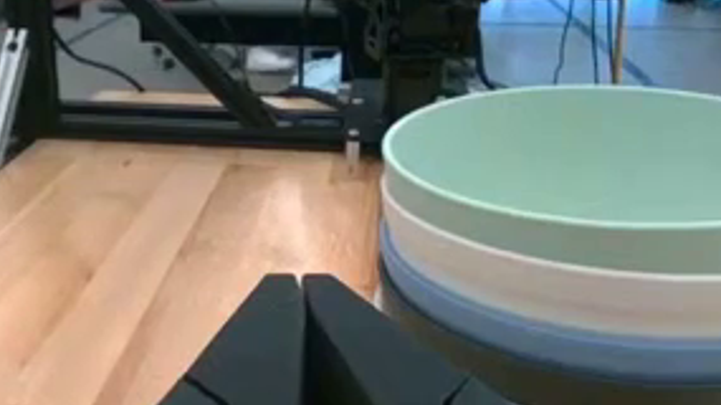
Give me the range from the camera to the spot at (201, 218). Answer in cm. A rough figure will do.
61 centimetres or so.

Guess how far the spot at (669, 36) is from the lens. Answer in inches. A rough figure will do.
The depth is 204 inches.

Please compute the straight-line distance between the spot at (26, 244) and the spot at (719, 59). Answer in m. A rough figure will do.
Estimated: 4.81 metres.

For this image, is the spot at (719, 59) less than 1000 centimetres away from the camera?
yes

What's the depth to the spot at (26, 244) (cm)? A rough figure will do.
Roughly 55 centimetres.

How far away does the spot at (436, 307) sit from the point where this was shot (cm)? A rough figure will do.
Roughly 26 centimetres from the viewpoint.

